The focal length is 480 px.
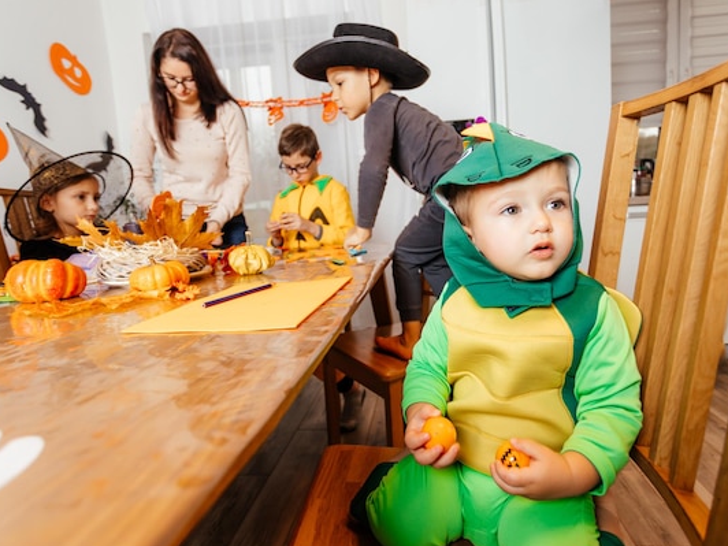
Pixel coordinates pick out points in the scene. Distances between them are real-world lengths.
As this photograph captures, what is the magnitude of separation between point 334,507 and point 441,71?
2.47 m

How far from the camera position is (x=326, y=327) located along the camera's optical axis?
616 mm

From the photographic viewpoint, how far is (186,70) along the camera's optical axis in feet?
5.99

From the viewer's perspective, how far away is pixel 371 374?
1.24 m

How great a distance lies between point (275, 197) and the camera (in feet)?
9.22

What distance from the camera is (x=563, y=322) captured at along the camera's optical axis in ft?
2.08

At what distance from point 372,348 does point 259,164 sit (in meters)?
1.86

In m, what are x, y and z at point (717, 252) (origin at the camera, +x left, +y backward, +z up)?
(-0.41, -0.55, 0.02)

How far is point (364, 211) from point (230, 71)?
183cm

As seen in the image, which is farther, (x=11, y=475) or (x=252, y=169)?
(x=252, y=169)

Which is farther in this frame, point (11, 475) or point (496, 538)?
point (496, 538)

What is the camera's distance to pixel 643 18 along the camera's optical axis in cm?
302

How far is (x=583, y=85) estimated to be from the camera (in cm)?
252

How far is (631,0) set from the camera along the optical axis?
3.02 metres

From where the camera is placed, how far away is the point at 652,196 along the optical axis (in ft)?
2.45

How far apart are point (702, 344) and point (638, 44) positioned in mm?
3215

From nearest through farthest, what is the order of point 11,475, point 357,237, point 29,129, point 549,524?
point 11,475 → point 549,524 → point 357,237 → point 29,129

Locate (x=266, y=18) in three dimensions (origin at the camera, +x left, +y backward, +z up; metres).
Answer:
(0.57, -2.80, 1.48)

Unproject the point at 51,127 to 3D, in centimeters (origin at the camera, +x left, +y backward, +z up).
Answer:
(174, -267, 81)

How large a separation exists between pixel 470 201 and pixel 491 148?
0.08 metres

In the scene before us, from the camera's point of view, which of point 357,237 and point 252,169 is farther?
point 252,169

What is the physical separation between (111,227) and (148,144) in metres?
1.19

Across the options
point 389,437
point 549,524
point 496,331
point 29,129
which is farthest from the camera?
point 29,129
